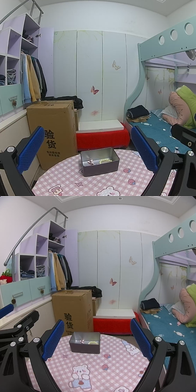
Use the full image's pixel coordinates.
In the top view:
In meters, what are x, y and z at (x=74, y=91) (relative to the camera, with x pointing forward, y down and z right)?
(1.637, -0.104, -0.361)

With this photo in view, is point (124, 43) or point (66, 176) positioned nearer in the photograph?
point (66, 176)

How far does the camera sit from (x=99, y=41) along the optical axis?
61.09 inches

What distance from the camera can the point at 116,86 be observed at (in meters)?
1.712

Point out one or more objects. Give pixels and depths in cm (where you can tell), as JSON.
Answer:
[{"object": "pink checked cloth", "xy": [81, 184], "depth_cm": 30.2}, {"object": "pale bead bracelet", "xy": [105, 161]}, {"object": "small pink trinket", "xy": [90, 162], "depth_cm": 42.1}, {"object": "tall cardboard box", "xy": [53, 130], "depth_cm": 93.7}]

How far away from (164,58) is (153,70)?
1.508 ft

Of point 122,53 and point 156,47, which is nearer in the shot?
point 156,47

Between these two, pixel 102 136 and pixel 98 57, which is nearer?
pixel 102 136

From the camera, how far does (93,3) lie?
1.409 metres

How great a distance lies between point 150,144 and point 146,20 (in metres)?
2.361

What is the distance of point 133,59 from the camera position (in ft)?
5.448

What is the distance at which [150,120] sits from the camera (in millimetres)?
1559

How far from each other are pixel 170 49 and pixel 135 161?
3.665 ft

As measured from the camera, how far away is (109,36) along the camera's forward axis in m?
1.554

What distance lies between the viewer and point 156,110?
70.15 inches

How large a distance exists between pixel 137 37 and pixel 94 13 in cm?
86.1

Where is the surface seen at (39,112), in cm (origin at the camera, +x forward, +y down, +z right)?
(88.8, 14.1, -54.4)

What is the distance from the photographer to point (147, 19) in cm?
157.3
